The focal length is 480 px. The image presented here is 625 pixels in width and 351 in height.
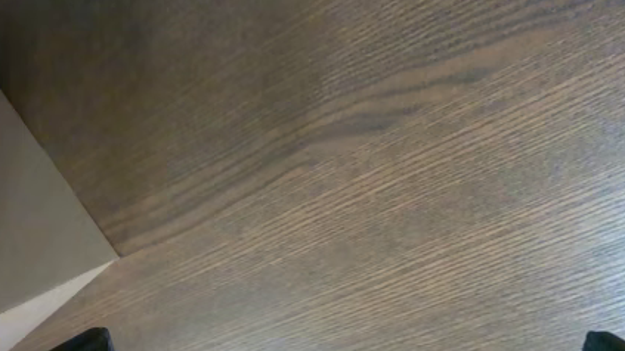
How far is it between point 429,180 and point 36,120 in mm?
252

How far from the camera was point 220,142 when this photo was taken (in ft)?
0.912

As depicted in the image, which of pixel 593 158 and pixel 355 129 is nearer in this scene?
pixel 593 158

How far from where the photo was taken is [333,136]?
0.254 meters

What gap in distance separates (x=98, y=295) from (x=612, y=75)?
32.7 centimetres

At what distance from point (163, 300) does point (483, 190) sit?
20.8 cm

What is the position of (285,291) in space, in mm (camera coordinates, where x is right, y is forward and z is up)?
(-15, 280, -67)

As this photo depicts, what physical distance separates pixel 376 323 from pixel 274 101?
0.443 ft

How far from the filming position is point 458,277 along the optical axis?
24.4cm

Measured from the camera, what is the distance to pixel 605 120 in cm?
20.9

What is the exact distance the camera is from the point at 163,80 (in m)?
0.284

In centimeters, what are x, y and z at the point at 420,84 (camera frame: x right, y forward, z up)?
(5.4, 23.5, 4.5)

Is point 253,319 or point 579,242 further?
point 253,319

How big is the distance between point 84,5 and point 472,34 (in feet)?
0.736

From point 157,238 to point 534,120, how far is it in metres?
0.227

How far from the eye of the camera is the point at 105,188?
0.312m

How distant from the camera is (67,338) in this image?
345mm

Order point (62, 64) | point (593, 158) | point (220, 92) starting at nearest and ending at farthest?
point (593, 158) → point (220, 92) → point (62, 64)

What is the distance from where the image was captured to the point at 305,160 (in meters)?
0.262

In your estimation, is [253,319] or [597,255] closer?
[597,255]

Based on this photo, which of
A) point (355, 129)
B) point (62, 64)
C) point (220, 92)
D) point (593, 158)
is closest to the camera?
point (593, 158)

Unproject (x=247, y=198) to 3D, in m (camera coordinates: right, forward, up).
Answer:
(-0.036, 0.278, -0.013)

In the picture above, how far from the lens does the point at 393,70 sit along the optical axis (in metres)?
0.238
